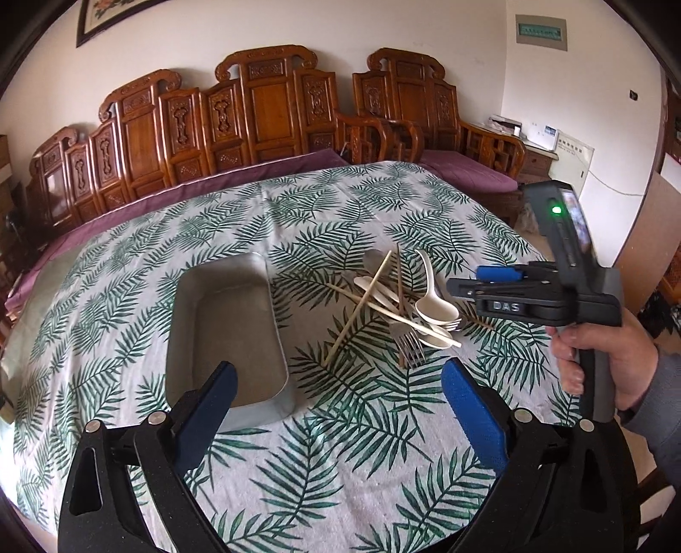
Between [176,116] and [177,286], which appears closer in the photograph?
[177,286]

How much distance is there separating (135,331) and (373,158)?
940mm

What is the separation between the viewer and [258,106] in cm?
102.6

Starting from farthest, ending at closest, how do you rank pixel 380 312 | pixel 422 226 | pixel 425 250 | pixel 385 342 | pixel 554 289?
pixel 422 226 > pixel 425 250 > pixel 380 312 > pixel 385 342 > pixel 554 289

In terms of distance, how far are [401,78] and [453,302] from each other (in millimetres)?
1472

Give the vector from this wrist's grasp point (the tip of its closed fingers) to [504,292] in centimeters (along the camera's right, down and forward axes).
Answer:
(13.4, -3.3, 5.2)

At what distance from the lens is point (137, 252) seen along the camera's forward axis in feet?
1.472

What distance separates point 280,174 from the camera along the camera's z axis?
1005mm

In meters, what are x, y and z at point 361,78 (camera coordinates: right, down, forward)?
(0.119, -1.146, 1.079)

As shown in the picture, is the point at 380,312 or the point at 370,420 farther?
the point at 380,312

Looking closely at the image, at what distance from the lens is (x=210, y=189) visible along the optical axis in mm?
953

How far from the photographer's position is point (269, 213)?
0.520 m

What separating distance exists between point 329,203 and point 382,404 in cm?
43.7

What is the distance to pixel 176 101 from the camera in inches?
33.90

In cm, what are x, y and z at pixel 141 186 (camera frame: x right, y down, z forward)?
(-104.9, -54.5, 100.5)

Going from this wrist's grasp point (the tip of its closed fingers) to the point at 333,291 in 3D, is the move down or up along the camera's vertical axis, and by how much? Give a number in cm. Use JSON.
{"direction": "up", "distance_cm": 3.3}

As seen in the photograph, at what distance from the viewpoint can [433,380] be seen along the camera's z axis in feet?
0.845

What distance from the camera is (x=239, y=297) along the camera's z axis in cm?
34.5

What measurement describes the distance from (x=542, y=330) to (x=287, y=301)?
36.9 cm

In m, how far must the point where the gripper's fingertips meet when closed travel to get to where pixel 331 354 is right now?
0.155

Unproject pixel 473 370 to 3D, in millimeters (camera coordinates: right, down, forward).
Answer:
(153, 92, 263)

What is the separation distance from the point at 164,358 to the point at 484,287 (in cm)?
36.8

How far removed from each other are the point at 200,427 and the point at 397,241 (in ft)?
1.370

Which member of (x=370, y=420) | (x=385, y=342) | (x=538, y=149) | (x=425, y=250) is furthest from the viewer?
(x=538, y=149)

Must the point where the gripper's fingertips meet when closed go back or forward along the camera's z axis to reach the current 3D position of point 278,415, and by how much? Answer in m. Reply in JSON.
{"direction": "forward", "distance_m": 0.089}

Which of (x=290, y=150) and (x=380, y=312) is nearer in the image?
(x=380, y=312)

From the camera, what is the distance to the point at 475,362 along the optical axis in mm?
270
